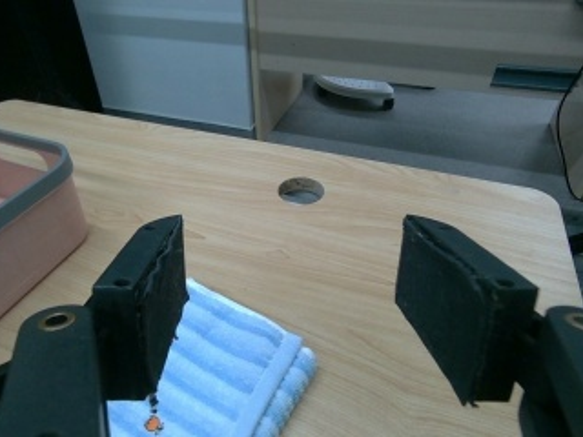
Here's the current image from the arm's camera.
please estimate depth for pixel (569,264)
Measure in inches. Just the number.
13.7
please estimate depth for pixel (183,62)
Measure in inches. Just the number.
57.4
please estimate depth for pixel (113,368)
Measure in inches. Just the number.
2.7
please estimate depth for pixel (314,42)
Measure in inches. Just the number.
52.2
